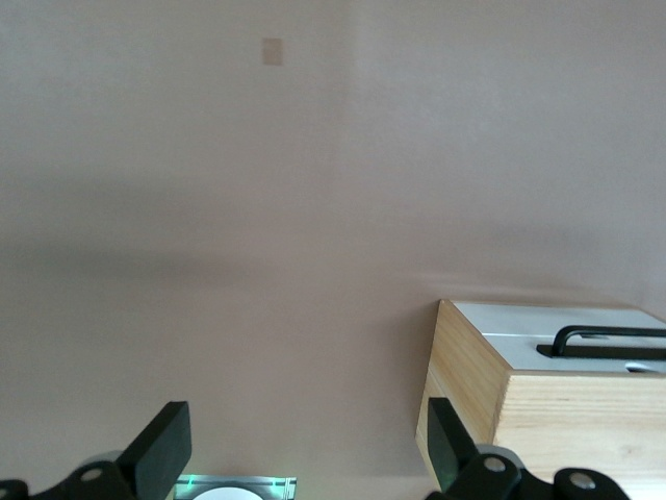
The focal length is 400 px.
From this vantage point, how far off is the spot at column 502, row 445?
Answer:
The camera is 43.0 centimetres from the spot at column 502, row 445.
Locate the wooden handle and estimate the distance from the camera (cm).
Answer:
This image doesn't seem to have a wooden handle in it.
